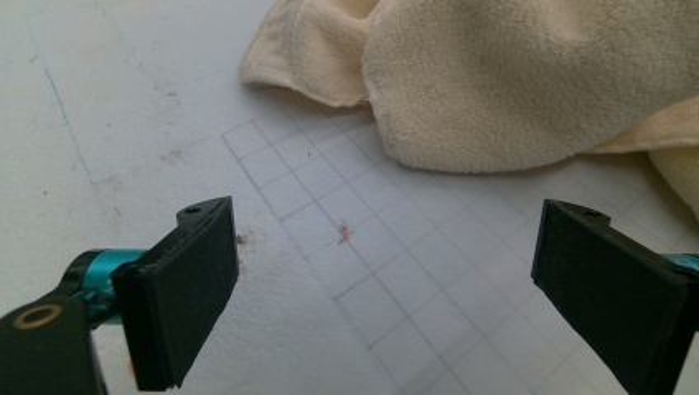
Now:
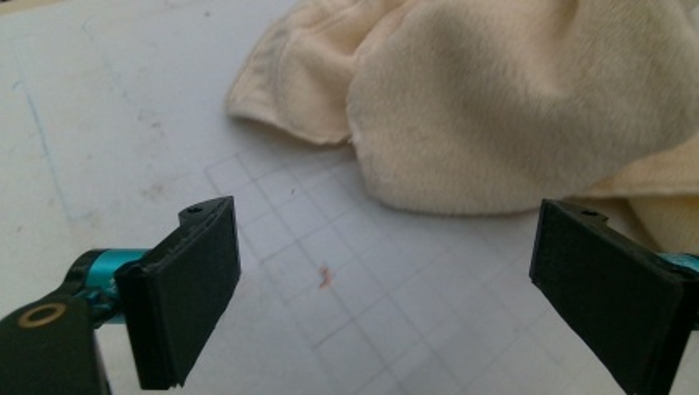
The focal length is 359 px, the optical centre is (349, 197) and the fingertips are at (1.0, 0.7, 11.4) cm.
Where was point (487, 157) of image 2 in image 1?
[505, 112]
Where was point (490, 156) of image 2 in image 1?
[509, 111]
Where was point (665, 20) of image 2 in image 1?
out of view
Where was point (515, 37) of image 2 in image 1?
out of view
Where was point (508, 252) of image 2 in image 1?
[527, 209]
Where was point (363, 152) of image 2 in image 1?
[380, 110]
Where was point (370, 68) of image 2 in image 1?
[385, 26]
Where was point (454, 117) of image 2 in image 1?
[471, 73]
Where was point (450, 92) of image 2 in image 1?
[468, 48]
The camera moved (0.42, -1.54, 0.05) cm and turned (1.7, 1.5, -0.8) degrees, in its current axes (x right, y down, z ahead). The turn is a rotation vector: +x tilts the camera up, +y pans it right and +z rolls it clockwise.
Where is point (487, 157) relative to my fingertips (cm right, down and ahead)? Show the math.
Match in image 1: (505, 112)
Lens distortion: small
Without the rotation = (505, 112) rotated by (-1.7, -1.5, 0.8) degrees = (494, 126)
Parallax in y = 126 - 157 = -31 px
Pixels from centre = 126 - 197 = -71 px
Depth = (focal length * move down - pixels from centre * move ahead) / parallax = (359 * (-1.54) - (-71) * 0.05) / (-31) = (-552.86 - (-3.55)) / (-31) = -549.31 / (-31) = 17.7 cm
Right of the camera = (x - centre x) * depth / focal length = (487 - 349) * 17.7 / 359 = 6.8 cm
Down from the camera = (y - centre y) * depth / focal length = (157 - 197) * 17.7 / 359 = -2.0 cm
From the fingertips = (right, down, depth) - fingertips = (6.8, -2.0, 17.7) - (1.0, 0.7, 11.4) = (5.8, -2.7, 6.3) cm
Between the fingers? no
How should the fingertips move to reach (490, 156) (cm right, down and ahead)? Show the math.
Match in image 1: (509, 111)
Lens distortion: small
Without the rotation = (509, 111) rotated by (-1.7, -1.5, 0.8) degrees = (498, 125)
Parallax in y = 125 - 156 = -31 px
Pixels from centre = 125 - 197 = -72 px
Depth = (focal length * move down - pixels from centre * move ahead) / parallax = (359 * (-1.54) - (-72) * 0.05) / (-31) = (-552.86 - (-3.6)) / (-31) = -549.26 / (-31) = 17.7 cm
Right of the camera = (x - centre x) * depth / focal length = (490 - 349) * 17.7 / 359 = 7.0 cm
Down from the camera = (y - centre y) * depth / focal length = (156 - 197) * 17.7 / 359 = -2.0 cm
From the fingertips = (right, down, depth) - fingertips = (7.0, -2.0, 17.7) - (1.0, 0.7, 11.4) = (6.0, -2.7, 6.3) cm
Between the fingers? no
